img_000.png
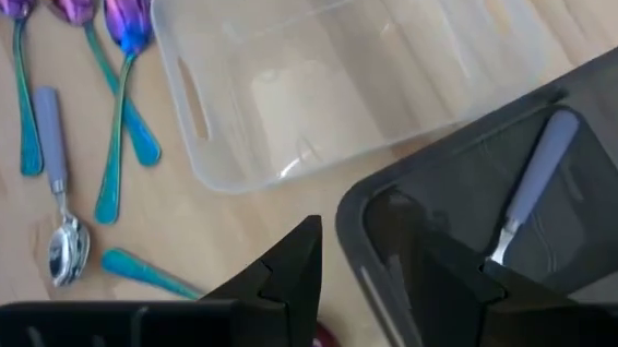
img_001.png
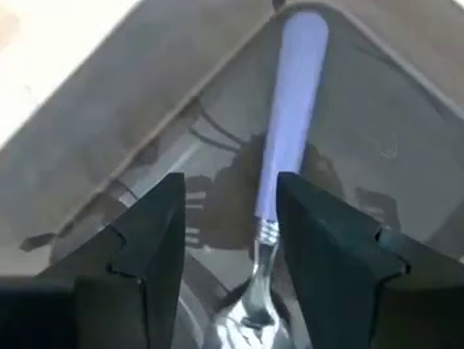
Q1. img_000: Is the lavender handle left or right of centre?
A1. Left.

